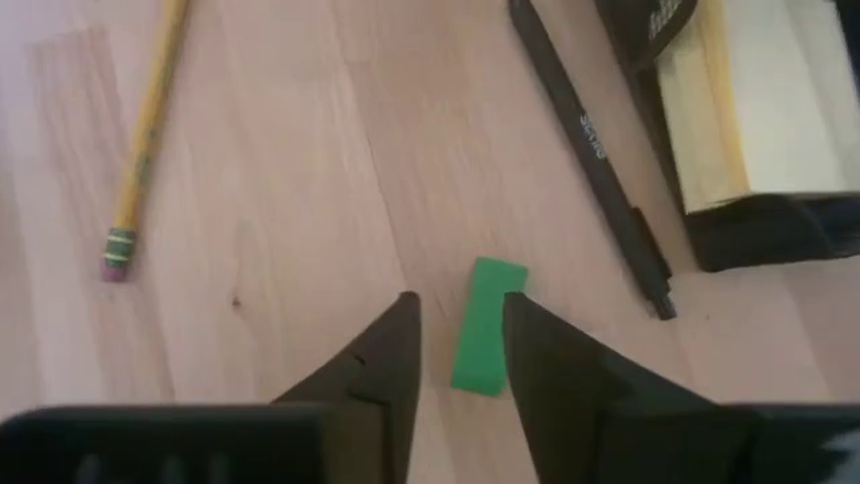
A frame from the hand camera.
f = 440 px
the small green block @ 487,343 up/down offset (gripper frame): down by 32 millimeters
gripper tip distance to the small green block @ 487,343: 48 millimeters
